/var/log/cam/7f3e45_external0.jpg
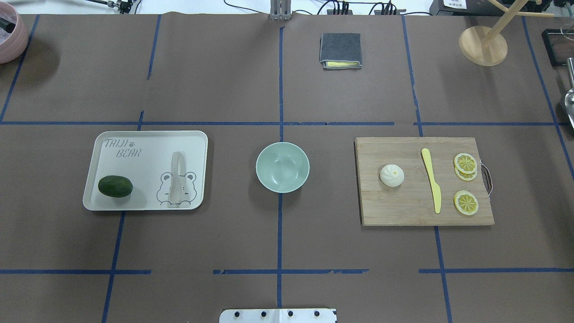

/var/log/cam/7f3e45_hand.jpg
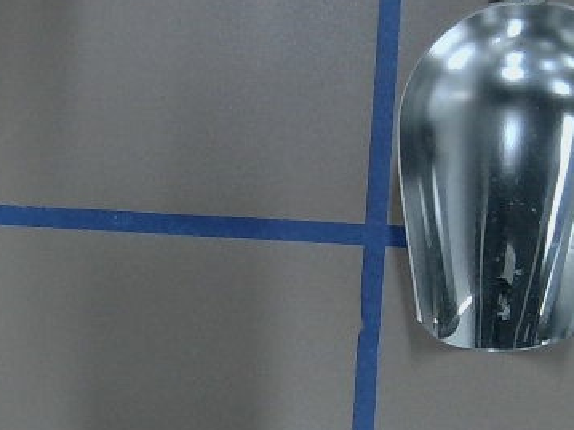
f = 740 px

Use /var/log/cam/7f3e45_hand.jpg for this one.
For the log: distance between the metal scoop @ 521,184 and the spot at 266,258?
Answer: Around 0.117 m.
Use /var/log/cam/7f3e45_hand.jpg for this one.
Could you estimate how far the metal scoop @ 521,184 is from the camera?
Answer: Around 0.308 m.
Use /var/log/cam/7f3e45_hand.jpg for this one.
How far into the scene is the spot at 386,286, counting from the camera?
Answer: Estimated at 0.343 m.
